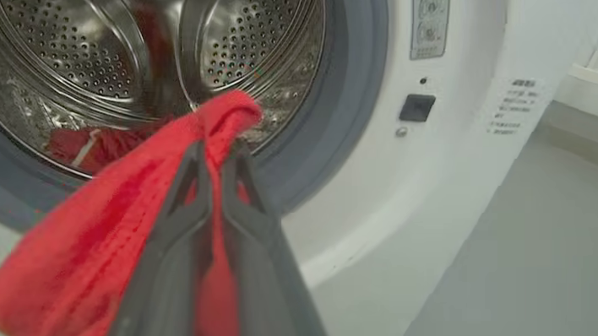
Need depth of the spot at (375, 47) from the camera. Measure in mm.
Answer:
294 millimetres
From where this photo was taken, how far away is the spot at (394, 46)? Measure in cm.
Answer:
30.1 centimetres
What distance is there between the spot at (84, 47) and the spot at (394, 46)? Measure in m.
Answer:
0.521 metres
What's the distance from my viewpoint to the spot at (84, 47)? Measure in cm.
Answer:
60.8 centimetres
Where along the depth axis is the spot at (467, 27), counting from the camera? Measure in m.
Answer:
0.303 metres
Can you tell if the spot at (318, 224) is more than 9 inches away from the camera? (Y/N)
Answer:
Y
